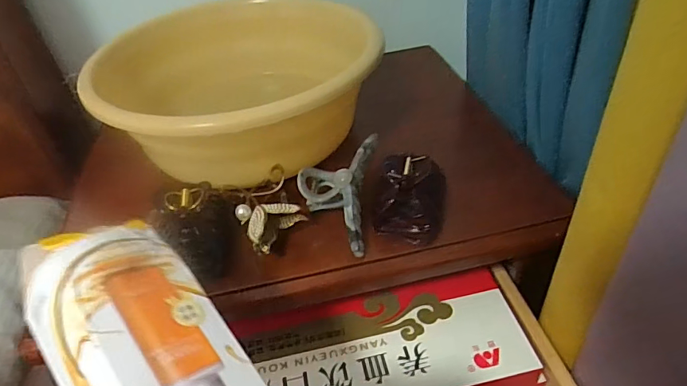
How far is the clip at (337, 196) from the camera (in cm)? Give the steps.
Edges: (373, 133), (359, 257)
Real span ≈ 11.5 cm
Span in the image = √((373 − 359)² + (257 − 133)²) = 125 px
Focal length ≈ 460 px
Distance = focal length × real span ÷ span in the image = 460 × 11.5 ÷ 125 = 42.3 cm
